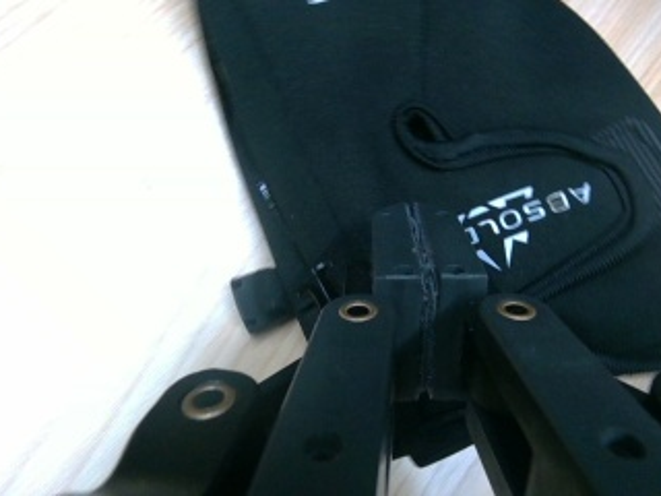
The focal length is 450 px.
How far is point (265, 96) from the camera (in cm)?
11.1
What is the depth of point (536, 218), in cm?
11.1
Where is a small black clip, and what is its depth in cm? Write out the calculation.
Pixel: (255, 300)
Edges: (250, 274), (273, 325)
Span in pixels = √((273 − 250)² + (325 − 274)²) = 56 px
Physical span ≈ 1.3 cm
Depth = focal length × physical span ÷ span in pixels = 450 × 1.3 ÷ 56 = 10.4 cm
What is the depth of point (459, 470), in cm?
10.9
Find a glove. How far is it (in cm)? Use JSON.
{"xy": [478, 94], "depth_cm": 12.7}
